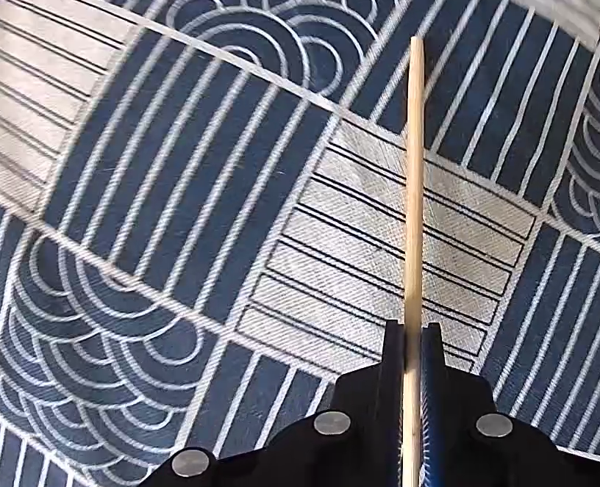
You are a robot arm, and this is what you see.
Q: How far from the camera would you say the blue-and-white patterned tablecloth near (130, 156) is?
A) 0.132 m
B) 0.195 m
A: A
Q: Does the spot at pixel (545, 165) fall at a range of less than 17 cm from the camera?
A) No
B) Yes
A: B
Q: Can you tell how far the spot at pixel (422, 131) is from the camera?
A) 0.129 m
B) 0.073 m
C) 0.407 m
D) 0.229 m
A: A
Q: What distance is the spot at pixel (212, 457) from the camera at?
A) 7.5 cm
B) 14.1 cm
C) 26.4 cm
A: A
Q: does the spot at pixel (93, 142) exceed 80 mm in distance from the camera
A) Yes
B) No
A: A
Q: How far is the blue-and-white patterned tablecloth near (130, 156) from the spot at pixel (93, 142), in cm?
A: 1.5 cm
